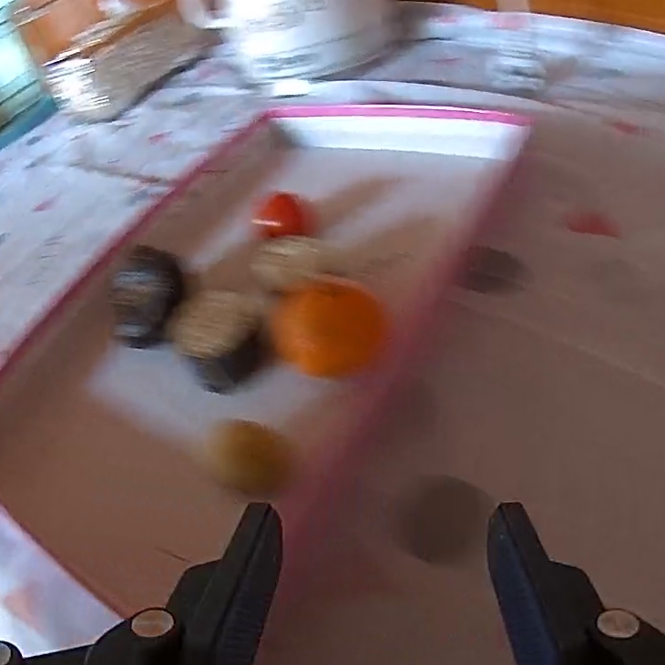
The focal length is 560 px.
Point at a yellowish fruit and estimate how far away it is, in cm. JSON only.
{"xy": [250, 456], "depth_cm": 17.8}
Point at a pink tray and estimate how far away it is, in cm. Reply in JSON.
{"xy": [84, 436], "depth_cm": 22.6}
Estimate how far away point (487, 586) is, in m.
0.159
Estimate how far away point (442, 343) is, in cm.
22.2
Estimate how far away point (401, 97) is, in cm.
36.0
